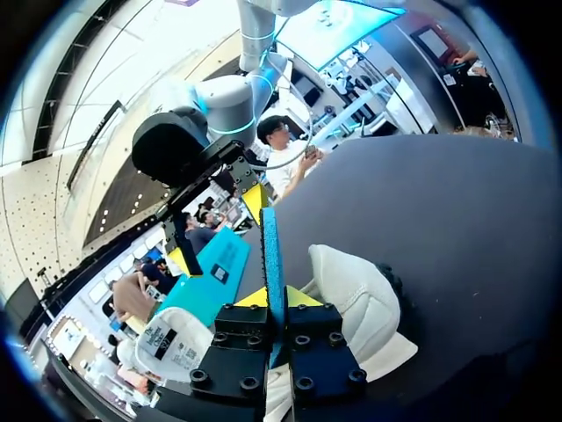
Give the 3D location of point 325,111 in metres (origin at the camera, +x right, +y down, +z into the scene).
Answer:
(1.267, -2.862, 4.420)

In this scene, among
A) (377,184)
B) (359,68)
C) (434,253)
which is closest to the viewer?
(434,253)

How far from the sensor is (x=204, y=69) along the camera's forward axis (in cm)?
385.6

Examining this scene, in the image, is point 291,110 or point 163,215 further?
point 291,110

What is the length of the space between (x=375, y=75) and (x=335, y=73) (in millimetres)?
1024

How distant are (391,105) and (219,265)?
204.3 centimetres

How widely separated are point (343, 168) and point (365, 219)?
13.02 inches

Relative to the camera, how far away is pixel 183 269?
16.8 cm

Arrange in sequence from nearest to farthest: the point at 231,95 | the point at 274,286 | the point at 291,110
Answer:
the point at 274,286 → the point at 231,95 → the point at 291,110

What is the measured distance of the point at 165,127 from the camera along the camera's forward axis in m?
0.139

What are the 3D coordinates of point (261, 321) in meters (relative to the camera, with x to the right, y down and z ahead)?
(-0.008, 0.046, 0.071)

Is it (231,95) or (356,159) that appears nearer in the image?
(231,95)

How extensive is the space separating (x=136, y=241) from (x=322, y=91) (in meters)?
8.217

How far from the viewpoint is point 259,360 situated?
54 mm

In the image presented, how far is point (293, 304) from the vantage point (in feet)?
0.294

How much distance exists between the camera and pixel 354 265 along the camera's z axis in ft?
0.351

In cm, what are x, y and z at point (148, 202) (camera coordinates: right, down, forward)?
(-530.4, -52.4, 620.9)

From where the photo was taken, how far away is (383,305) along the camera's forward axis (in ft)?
0.314

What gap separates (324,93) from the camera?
13.402 ft

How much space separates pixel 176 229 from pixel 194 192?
5.0 cm

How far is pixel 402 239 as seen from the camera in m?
0.202

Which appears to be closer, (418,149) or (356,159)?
(418,149)

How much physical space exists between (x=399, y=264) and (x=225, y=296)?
1.395 ft
